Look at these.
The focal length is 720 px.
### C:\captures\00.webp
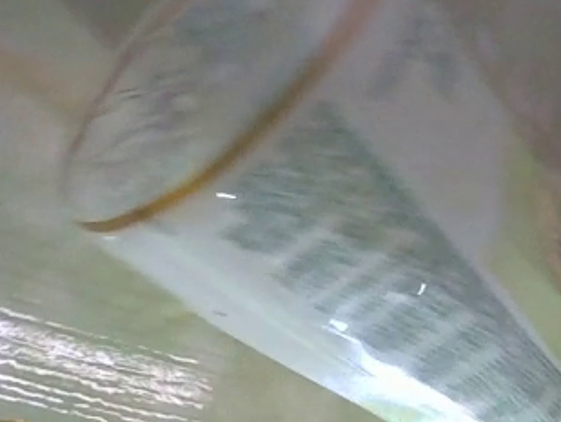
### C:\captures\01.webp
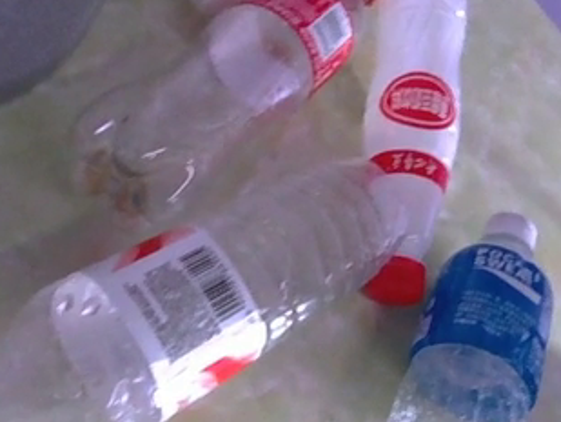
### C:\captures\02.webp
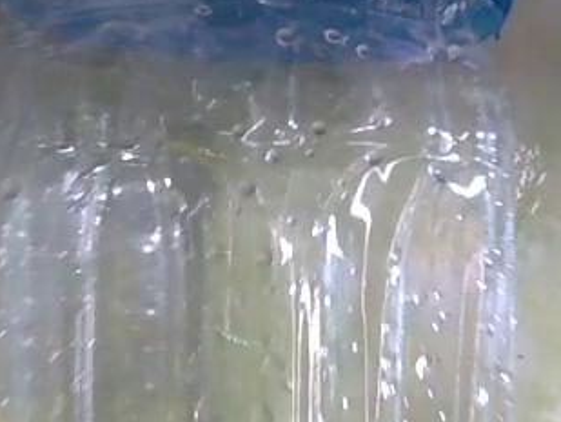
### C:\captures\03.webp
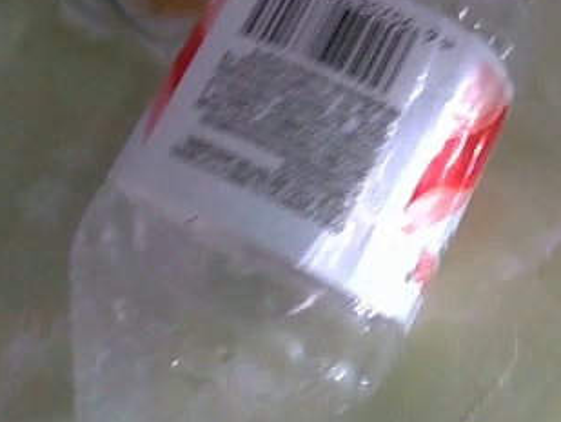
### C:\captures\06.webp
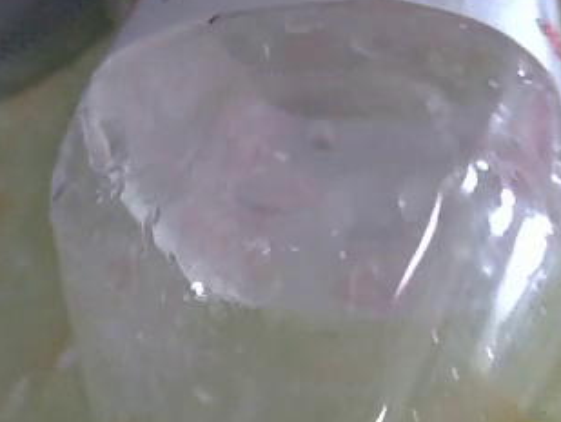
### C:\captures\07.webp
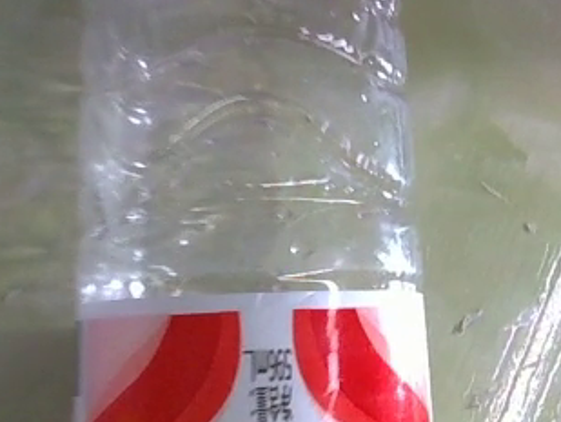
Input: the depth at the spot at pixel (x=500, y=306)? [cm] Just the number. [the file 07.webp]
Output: 17.3
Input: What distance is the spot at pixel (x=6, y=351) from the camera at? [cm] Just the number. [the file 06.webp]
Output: 21.4
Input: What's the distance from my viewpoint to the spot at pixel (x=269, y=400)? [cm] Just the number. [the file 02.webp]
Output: 11.6
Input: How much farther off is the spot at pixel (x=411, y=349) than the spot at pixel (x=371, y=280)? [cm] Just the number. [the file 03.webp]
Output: 5.3
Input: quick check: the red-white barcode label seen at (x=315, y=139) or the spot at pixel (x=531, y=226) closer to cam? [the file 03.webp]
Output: red-white barcode label seen at (x=315, y=139)
